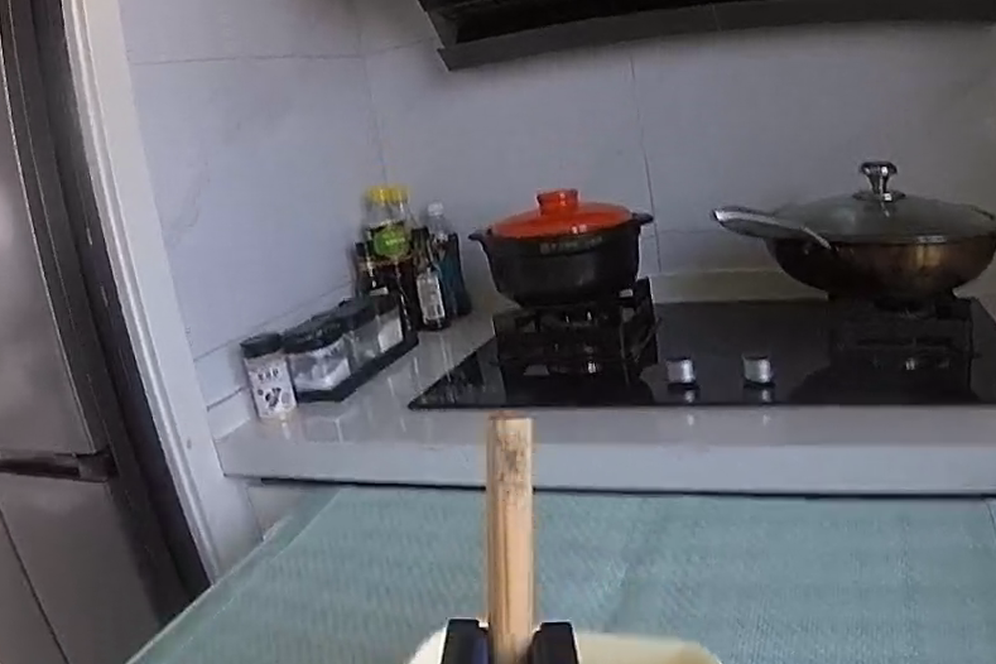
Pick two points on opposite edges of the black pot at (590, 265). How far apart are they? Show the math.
Real size ≈ 19.9 cm
Edge pixels: (490, 271), (639, 254)
Apparent size = √((639 - 490)² + (271 - 254)²) = 150 px
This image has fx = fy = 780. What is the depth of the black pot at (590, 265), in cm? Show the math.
Distance from the camera = focal length × real size / apparent size = 780 × 19.9 / 150 = 103.5 cm
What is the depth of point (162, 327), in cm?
88.2
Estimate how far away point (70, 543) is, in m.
1.135
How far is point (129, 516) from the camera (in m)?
1.019
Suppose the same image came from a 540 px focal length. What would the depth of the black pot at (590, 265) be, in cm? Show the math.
Distance from the camera = focal length × real size / apparent size = 540 × 19.9 / 150 = 71.6 cm
